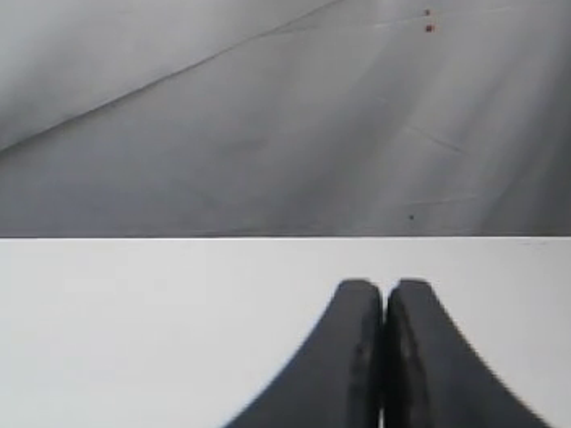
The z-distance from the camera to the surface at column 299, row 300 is 62 centimeters.
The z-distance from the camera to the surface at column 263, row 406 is 8 centimeters.
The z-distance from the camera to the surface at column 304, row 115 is 97 centimeters.
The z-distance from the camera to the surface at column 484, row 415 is 8 centimeters.
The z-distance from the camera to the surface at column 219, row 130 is 98 centimeters.
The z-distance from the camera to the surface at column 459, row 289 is 61 centimeters.
